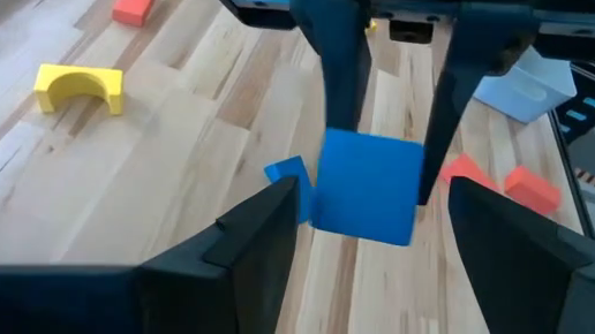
Q1. Which way, and how far, should the hand shift sideways to be centered on the yellow arch at (80, 89)?
A1. Left 25 cm.

Q2. what is distance of the yellow arch at (80, 89) to the camera
A2. 34 cm.

Q3. Camera distance of the blue block at (368, 184)?
A3. 11 cm.

